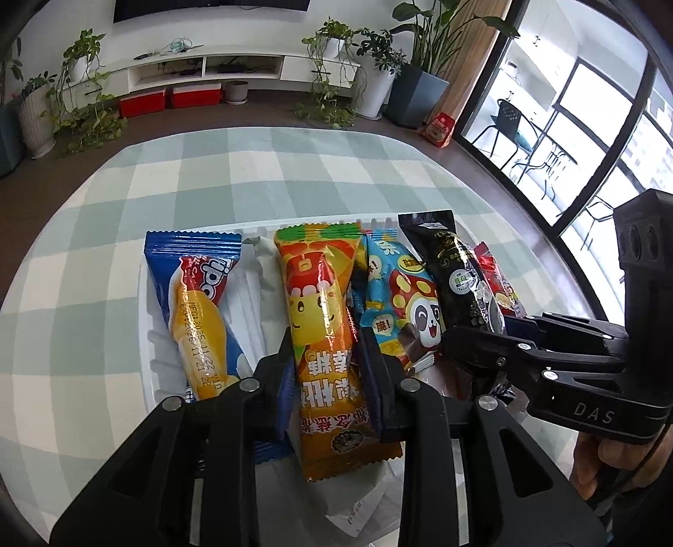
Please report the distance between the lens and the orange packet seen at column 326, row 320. 4.1 inches
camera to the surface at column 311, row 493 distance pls 3.9 inches
